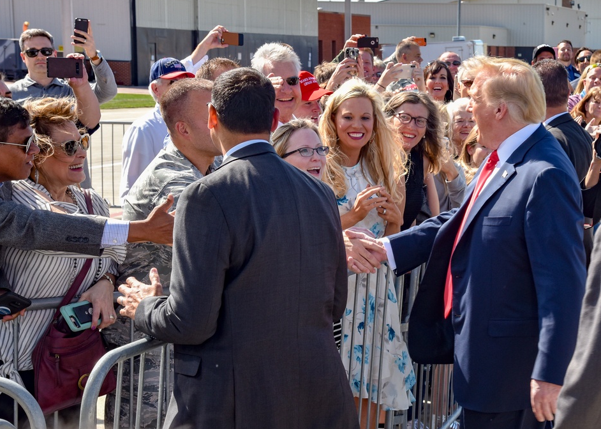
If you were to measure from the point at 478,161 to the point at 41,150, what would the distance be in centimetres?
328

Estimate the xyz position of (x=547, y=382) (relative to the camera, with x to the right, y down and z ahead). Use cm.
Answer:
(90, 61, 262)

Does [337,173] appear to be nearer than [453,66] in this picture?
Yes

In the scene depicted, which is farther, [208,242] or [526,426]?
[526,426]

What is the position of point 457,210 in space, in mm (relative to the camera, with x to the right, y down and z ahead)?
(684, -18, 3139)

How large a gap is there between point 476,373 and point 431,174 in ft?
7.10

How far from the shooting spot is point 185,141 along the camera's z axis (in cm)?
353

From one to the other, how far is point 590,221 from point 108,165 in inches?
393

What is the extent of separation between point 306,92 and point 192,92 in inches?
87.6

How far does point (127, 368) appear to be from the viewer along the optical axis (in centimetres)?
345

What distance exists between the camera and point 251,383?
8.02 ft

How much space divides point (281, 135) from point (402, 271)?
1065 mm

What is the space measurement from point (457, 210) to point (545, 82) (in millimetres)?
2594

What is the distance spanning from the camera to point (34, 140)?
323cm

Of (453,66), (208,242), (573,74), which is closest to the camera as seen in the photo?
(208,242)

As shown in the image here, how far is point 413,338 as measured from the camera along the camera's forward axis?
126 inches

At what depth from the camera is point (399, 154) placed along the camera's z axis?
14.3ft

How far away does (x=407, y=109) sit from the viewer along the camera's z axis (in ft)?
15.9

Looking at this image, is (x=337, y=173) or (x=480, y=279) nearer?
(x=480, y=279)

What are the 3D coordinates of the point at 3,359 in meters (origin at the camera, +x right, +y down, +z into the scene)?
(-1.28, 0.63, 3.10)

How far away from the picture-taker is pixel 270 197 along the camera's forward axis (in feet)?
8.00

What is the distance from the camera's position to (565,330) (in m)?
2.64

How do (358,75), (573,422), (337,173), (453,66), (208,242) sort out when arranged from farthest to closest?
(453,66) > (358,75) > (337,173) > (208,242) > (573,422)
